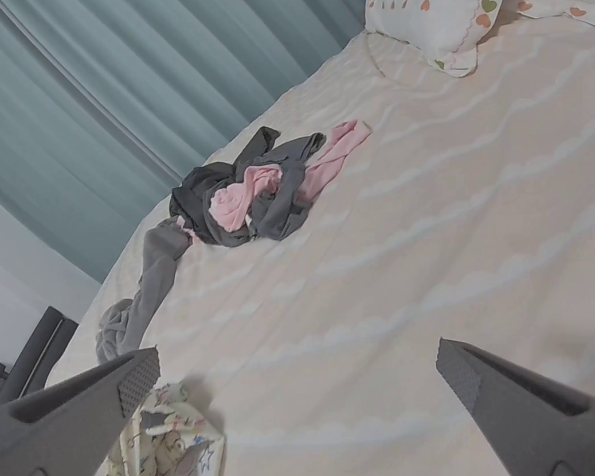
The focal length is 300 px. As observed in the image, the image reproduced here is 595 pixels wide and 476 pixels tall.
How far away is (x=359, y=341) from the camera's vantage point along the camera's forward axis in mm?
223

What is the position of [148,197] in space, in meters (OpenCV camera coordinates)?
(-0.972, -0.248, 1.789)

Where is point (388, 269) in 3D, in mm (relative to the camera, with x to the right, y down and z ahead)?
(77, 28, 247)

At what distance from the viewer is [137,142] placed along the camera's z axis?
153.3 cm

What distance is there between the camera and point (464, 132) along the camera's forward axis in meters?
0.28

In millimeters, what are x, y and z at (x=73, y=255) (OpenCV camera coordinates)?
(-1964, 198, 2235)

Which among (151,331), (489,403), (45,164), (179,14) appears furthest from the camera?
(45,164)

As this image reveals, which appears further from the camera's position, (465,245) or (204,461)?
(204,461)

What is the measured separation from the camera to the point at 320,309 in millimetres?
273

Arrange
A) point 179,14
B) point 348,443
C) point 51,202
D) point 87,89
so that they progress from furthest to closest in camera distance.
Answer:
point 51,202, point 87,89, point 179,14, point 348,443

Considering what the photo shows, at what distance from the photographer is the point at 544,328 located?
0.14m

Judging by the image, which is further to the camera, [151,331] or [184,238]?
[184,238]

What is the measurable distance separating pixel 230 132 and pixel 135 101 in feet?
1.84

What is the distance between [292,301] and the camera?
308 mm

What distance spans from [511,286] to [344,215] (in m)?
0.20

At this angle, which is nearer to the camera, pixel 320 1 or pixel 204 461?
pixel 204 461

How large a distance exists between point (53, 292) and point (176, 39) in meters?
2.30

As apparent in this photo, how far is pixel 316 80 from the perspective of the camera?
875 mm

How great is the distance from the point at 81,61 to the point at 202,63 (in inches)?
28.36

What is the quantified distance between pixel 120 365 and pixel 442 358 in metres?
0.10

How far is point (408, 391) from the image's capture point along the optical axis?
17.2 cm

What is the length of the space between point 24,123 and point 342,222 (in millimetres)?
2271

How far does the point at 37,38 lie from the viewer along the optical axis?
42.71 inches
